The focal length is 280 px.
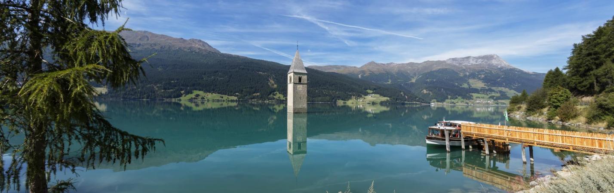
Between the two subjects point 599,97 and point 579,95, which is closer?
point 599,97

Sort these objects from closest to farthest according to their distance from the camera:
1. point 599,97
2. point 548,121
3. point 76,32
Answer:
point 76,32 < point 599,97 < point 548,121

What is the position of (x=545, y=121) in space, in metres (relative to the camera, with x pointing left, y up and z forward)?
(-47.22, -4.85, 55.16)

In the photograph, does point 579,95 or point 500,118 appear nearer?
point 579,95

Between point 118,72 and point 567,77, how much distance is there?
3009 inches

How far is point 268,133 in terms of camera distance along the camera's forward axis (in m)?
39.1

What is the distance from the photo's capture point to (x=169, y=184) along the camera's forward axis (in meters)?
14.9

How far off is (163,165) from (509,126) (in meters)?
26.5

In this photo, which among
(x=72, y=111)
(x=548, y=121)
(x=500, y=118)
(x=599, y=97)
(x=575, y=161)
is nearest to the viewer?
(x=72, y=111)

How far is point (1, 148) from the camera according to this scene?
13.9ft

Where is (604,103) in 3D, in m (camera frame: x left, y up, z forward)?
(-40.03, -0.92, 37.44)

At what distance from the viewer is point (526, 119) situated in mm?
61312

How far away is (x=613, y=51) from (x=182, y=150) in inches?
2664

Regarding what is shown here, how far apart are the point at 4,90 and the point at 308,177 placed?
14663 millimetres

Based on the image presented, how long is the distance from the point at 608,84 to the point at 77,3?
68.3m

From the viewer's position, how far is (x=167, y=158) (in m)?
21.3

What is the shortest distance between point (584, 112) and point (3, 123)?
6448 cm

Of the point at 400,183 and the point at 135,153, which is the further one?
the point at 400,183

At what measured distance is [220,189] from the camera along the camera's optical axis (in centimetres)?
1430

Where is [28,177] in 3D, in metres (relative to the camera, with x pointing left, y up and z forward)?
(4.31, -1.25, 4.31)

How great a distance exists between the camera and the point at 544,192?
7.68 meters

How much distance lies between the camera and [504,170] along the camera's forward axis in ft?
64.5

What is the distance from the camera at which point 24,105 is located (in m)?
4.03
